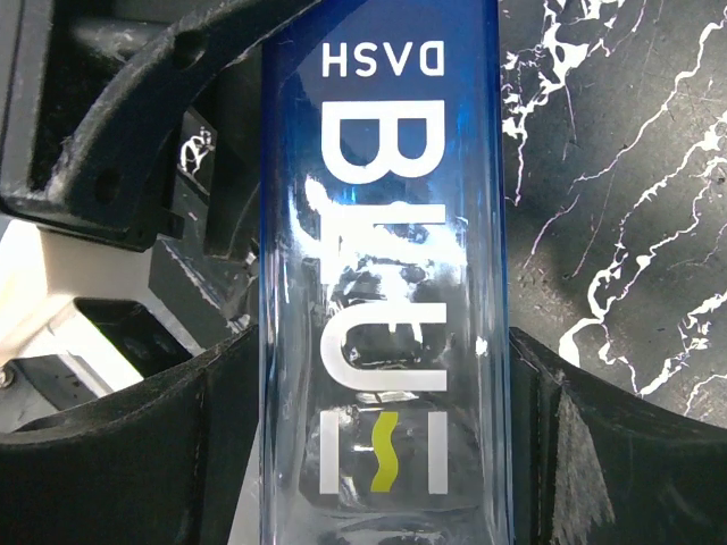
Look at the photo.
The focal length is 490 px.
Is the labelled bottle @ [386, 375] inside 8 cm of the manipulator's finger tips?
Yes.
